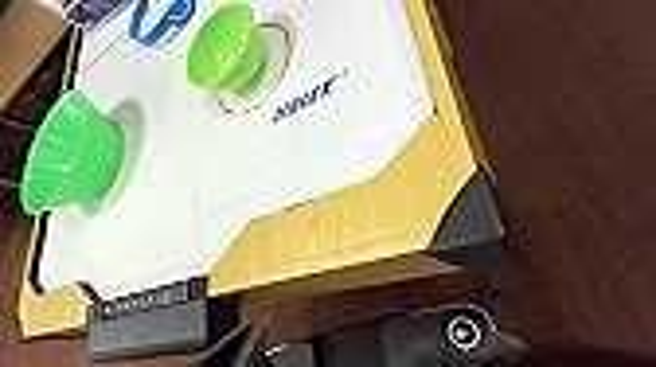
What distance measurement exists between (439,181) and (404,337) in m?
0.58

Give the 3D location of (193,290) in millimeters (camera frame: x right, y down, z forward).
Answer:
(-140, 113, 369)

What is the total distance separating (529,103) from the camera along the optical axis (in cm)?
97.6

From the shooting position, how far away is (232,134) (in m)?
0.42

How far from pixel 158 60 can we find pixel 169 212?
29.9 centimetres

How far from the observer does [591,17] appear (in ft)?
3.11

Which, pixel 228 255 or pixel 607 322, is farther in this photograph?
pixel 607 322

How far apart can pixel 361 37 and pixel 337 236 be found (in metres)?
0.20

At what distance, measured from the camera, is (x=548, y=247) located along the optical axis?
85.7 cm

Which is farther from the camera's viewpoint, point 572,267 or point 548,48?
point 548,48

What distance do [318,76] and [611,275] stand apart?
822mm

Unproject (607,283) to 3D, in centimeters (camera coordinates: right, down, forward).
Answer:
(61.8, 22.0, 77.8)

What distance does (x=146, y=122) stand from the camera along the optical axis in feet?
1.84

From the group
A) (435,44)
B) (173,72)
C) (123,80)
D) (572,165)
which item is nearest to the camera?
(435,44)

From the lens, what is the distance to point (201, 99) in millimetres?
488

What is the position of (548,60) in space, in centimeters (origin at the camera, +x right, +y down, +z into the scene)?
(61.4, -34.3, 97.8)

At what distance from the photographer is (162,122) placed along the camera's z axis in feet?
1.75

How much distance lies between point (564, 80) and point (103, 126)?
1.07 metres

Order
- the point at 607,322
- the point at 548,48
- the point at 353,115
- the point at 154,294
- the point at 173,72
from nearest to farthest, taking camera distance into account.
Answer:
1. the point at 353,115
2. the point at 154,294
3. the point at 173,72
4. the point at 607,322
5. the point at 548,48

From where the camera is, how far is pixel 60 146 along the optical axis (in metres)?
0.62

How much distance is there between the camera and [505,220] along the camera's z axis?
23.1cm

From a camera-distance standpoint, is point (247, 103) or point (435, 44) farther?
point (247, 103)

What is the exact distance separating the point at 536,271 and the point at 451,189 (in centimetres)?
77.2
